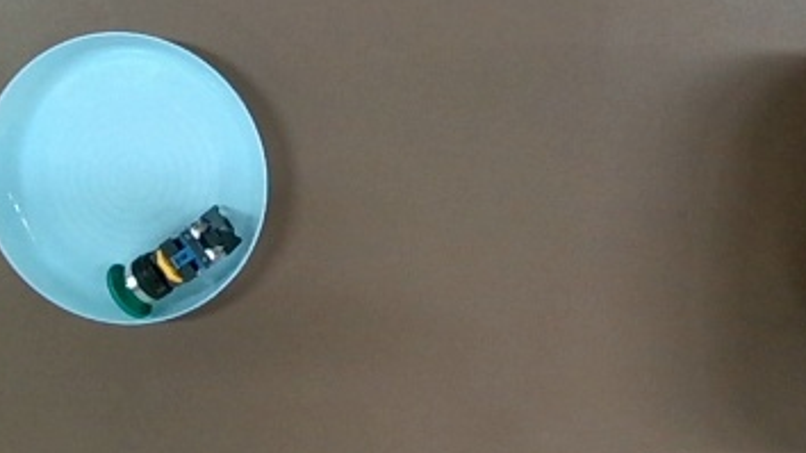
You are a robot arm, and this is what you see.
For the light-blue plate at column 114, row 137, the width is 18.5 centimetres.
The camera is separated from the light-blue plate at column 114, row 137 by 56.1 centimetres.
